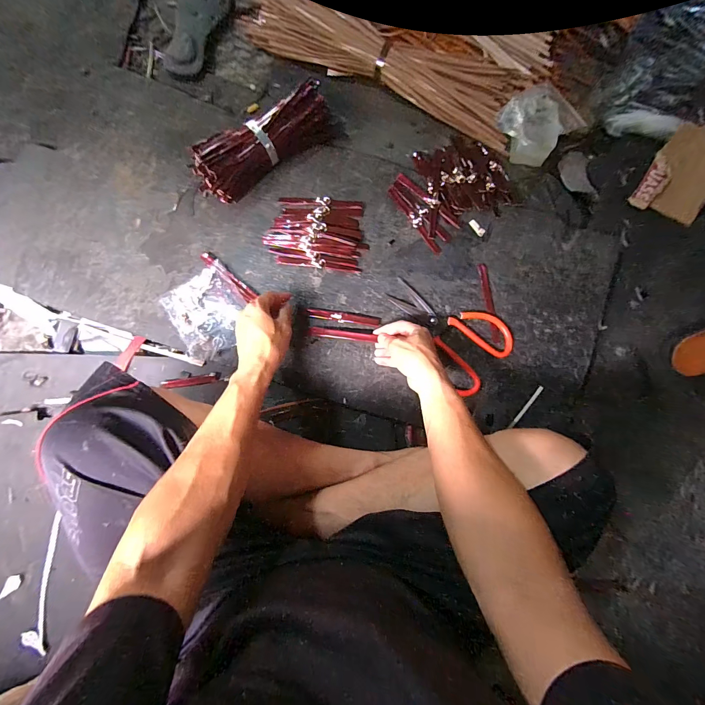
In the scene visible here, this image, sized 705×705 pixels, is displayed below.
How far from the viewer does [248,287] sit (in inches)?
22.02

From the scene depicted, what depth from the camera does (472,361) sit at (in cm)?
55.0

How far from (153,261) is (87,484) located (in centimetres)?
36.8

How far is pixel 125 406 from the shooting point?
0.357 meters

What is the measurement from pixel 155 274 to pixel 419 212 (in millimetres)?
455

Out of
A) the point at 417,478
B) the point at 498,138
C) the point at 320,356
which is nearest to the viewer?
the point at 417,478

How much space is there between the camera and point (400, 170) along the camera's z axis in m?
0.588

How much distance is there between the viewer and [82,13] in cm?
62.4

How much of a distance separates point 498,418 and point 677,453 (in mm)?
295

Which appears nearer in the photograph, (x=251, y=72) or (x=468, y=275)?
(x=468, y=275)

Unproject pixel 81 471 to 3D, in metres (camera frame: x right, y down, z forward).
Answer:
(-0.262, 0.115, 0.326)

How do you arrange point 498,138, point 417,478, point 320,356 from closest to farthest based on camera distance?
1. point 417,478
2. point 320,356
3. point 498,138

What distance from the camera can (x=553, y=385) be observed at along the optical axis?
55.3 cm

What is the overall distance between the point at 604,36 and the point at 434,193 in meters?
0.479

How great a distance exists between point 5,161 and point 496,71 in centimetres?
86.2

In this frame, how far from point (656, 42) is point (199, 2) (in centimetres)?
83.1

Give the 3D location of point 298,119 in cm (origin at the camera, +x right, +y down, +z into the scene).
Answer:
(-9.0, -38.4, 55.7)

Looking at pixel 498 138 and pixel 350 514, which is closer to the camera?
pixel 350 514

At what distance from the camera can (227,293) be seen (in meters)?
0.549

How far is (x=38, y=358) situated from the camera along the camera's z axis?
21.63 inches

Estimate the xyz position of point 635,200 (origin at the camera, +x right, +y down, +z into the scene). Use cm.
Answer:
(51.3, -27.6, 61.1)

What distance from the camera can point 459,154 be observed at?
60.6cm
